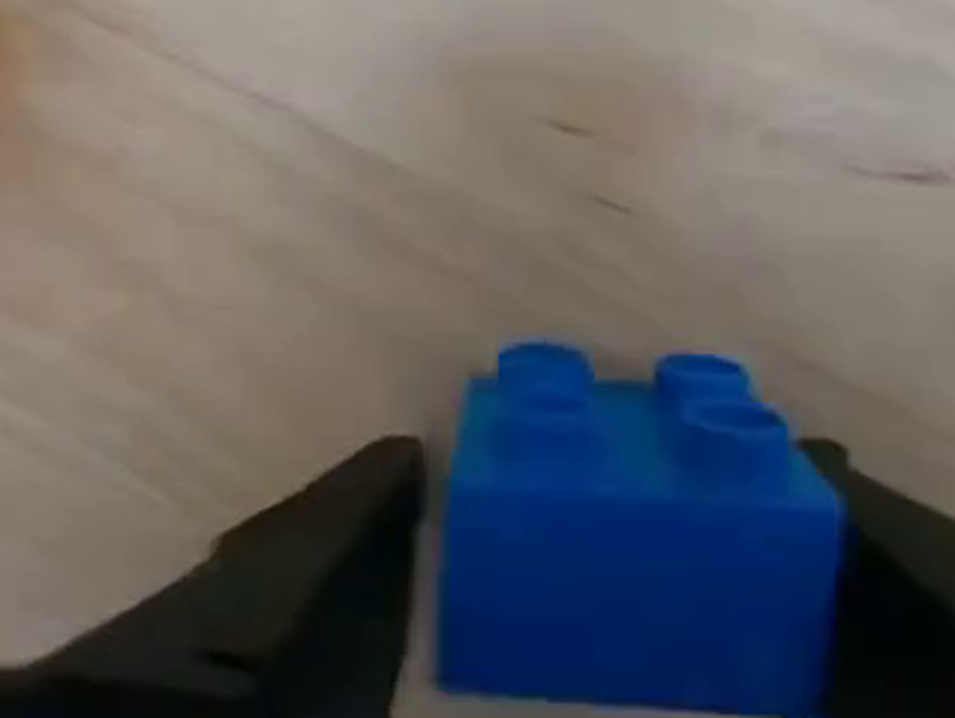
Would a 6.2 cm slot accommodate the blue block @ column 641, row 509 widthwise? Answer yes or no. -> yes
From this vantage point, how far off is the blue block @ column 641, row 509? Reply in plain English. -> 7.4 cm or so.
